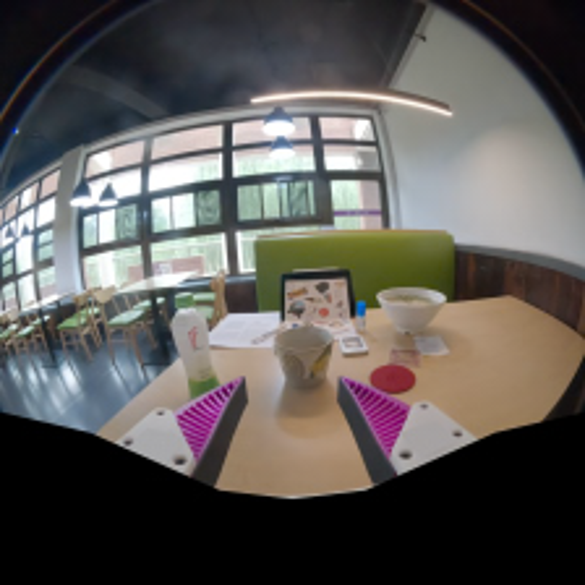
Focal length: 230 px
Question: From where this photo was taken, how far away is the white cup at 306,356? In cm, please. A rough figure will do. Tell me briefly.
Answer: Relative to the camera, the white cup at 306,356 sits at a depth of 36 cm.

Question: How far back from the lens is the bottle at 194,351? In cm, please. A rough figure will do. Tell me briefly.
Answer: Seen from the camera, the bottle at 194,351 lies at a depth of 32 cm.

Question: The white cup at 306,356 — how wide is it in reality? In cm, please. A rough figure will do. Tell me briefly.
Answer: The real width of the white cup at 306,356 is roughly 9 cm.

